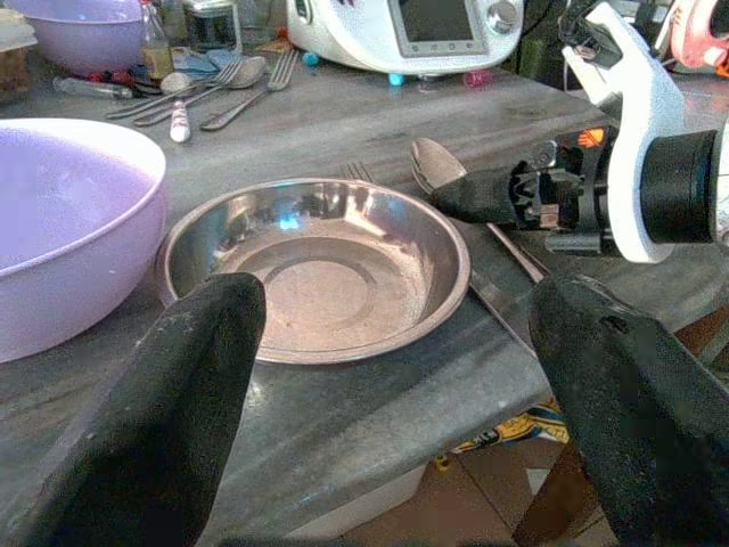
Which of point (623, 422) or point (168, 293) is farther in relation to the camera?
point (168, 293)

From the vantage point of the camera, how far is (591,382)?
7.7cm

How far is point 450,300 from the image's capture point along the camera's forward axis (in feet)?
0.639

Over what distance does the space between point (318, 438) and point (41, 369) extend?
11.6 centimetres

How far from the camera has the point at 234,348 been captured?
0.271ft

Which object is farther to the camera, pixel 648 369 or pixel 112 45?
pixel 112 45

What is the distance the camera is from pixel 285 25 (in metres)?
0.670

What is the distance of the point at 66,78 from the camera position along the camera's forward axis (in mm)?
460

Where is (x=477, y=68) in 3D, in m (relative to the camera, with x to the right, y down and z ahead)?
(0.129, -0.245, 0.556)

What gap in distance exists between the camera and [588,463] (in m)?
0.077

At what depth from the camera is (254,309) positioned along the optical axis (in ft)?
0.320

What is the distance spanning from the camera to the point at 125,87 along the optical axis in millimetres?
450

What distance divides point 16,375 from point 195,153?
22.3cm

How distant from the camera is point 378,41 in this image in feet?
1.649

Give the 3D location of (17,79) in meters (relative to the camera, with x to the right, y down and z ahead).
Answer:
(-0.316, -0.172, 0.410)

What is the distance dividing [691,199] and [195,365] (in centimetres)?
18.5

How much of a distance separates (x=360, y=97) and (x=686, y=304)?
36.8 cm

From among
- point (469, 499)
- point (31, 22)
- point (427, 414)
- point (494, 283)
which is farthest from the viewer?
point (469, 499)

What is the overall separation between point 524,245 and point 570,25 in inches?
4.65

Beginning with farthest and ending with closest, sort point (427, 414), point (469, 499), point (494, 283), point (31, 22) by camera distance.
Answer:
1. point (469, 499)
2. point (31, 22)
3. point (494, 283)
4. point (427, 414)

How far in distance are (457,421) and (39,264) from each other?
0.509ft

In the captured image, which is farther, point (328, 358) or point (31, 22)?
point (31, 22)

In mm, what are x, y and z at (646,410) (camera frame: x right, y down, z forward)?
(38, 19, 63)
